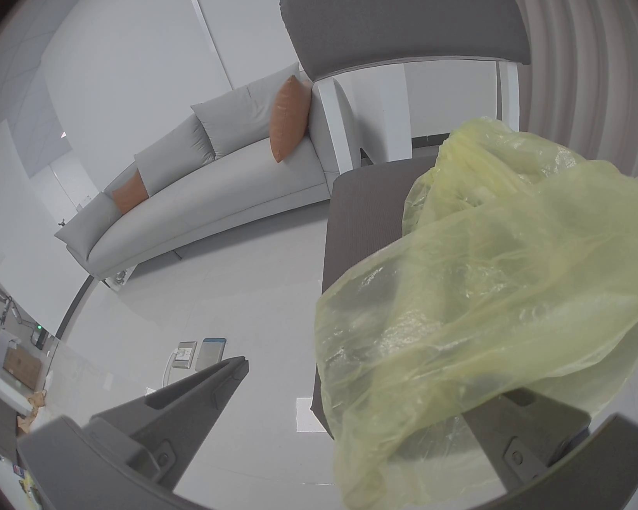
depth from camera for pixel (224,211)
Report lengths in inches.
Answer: 37
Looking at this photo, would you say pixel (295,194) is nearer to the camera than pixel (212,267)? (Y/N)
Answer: Y
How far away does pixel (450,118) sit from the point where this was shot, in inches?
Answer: 48
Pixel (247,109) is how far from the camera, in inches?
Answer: 39
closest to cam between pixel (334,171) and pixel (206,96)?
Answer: pixel (334,171)
